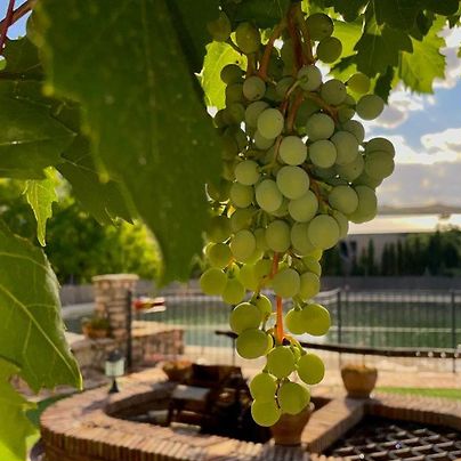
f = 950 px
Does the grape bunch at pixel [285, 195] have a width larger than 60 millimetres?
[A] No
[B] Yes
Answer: B
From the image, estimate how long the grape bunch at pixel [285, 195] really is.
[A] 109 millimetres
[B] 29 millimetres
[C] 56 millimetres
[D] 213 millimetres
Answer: D
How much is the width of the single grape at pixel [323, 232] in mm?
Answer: 16 millimetres
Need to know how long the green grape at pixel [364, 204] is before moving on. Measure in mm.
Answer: 17 millimetres
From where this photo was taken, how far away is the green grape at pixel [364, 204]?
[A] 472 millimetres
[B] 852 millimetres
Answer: A
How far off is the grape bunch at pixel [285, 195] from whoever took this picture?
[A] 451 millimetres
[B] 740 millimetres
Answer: A
